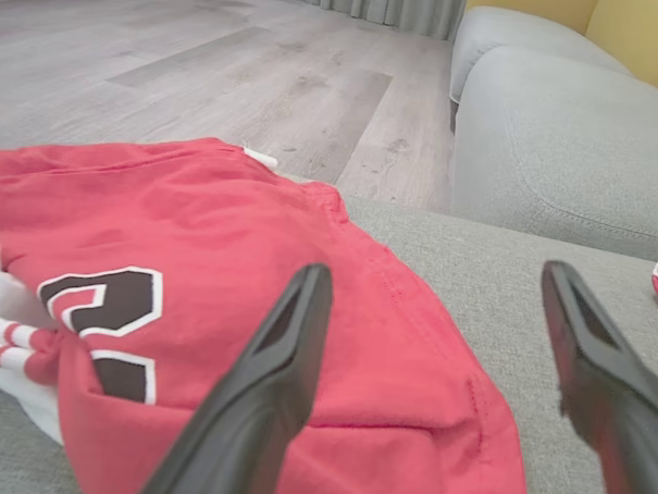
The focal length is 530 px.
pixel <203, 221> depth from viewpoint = 26.8 cm
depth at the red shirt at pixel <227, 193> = 28.2 cm
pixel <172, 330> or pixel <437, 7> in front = pixel <172, 330>
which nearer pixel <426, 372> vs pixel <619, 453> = pixel <619, 453>
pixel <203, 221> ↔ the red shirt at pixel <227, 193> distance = 2.2 cm
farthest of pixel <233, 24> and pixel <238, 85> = pixel <233, 24>
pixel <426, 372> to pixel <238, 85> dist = 168.1 cm
